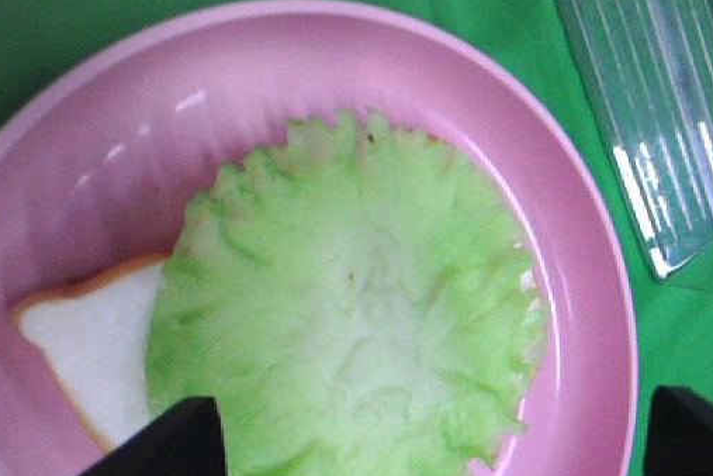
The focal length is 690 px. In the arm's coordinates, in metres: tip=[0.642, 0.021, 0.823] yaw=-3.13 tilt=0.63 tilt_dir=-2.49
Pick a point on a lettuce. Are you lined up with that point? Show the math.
Lettuce: at (342, 387)
Going straight down, the gripper lands at: (295, 379)
Gap right in the picture: about 0.014 m
Gap up in the picture: about -0.003 m
Picture right, in the arm's axes = (cos(yaw), sin(yaw)) = (cos(-3.13), sin(-3.13)) = (-1.000, -0.012)
Picture up, in the arm's axes = (-sin(yaw), cos(yaw)) = (0.012, -1.000)
Move = gap right * picture right + gap up * picture up = 0.014 * (-1.000, -0.012) + (-0.003) * (0.012, -1.000) = (-0.014, 0.003) m
Target = tip + move = (0.642, 0.021) + (-0.014, 0.003) = (0.628, 0.024) m
Length of the move = sqrt((-0.014)^2 + 0.003^2) = 0.014 m
Lined up (within 0.02 m)? 0.014 < 0.02, so yes
